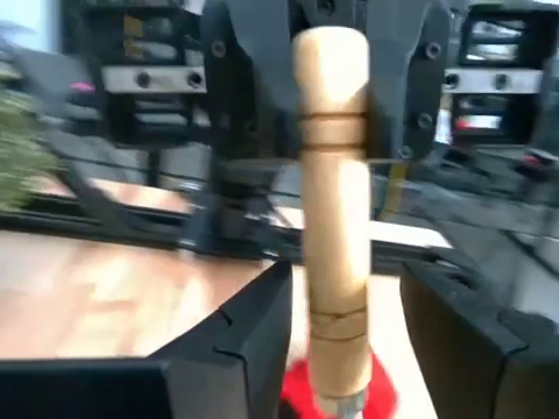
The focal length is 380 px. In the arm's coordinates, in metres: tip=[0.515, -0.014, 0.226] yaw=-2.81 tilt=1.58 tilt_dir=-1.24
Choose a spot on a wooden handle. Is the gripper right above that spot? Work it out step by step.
Wooden handle: pixel (331, 48)
Going straight down, the gripper lands at: (353, 272)
Offset right in the image ≈ -0.020 m
Offset up in the image ≈ 0.001 m
Image right, in the arm's axes = (cos(yaw), sin(yaw)) = (cos(-2.81), sin(-2.81)) = (-0.946, -0.326)
Image up, in the arm's axes = (-sin(yaw), cos(yaw)) = (0.326, -0.946)
Move = offset right × image right + offset up × image up = -0.020 × (-0.946, -0.326) + 0.001 × (0.326, -0.946) = (0.019, 0.006) m
Goal = tip + move = (0.515, -0.014) + (0.019, 0.006) = (0.534, -0.008) m
Distance to move = √(0.019² + 0.006²) = 0.01992 m
Lined up (within 0.02 m)? 0.01992 < 0.02, so yes
